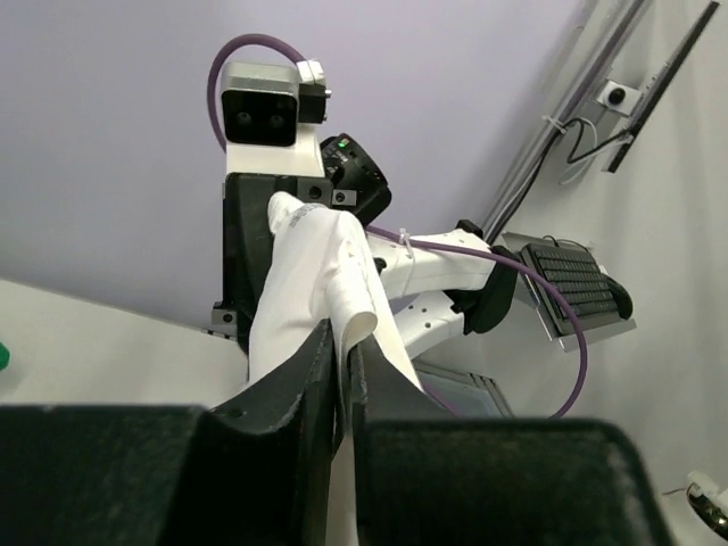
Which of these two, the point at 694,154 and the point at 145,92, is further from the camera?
the point at 694,154

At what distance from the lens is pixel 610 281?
900 mm

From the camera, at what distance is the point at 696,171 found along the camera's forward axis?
0.857m

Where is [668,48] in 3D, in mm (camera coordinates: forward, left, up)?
(687, -477, 355)

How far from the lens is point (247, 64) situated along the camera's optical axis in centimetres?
24.6

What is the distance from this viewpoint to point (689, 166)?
0.852 meters

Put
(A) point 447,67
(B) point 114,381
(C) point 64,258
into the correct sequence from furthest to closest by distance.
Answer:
(C) point 64,258, (A) point 447,67, (B) point 114,381

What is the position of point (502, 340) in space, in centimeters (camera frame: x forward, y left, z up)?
(104.6, -32.9, -15.2)

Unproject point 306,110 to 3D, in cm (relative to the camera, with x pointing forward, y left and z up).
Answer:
(25.7, 3.2, 9.6)

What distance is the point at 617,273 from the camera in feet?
3.146

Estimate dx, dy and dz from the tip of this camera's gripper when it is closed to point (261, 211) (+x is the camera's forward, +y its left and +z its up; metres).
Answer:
(0.097, 0.050, 0.054)

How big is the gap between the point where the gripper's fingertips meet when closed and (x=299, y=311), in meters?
0.018

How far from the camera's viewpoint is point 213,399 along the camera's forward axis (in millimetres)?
643

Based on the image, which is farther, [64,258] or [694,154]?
[694,154]

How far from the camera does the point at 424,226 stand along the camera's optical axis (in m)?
0.766

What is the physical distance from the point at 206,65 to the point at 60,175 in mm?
270

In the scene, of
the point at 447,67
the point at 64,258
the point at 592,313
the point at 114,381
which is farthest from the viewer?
the point at 592,313

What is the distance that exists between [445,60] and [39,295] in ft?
2.283

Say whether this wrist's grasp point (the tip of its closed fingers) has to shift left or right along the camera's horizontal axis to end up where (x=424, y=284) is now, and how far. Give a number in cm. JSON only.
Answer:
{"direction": "right", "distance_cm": 7.2}

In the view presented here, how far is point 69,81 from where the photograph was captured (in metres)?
0.586

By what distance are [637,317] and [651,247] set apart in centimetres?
18.5

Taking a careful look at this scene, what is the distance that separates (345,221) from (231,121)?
0.128 meters

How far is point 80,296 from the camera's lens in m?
0.736

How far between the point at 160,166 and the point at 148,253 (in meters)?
0.148

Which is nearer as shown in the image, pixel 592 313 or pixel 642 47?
pixel 642 47

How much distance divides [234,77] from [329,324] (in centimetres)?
16.9

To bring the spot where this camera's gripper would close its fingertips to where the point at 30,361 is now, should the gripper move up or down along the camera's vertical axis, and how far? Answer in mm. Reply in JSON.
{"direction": "down", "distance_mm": 91}
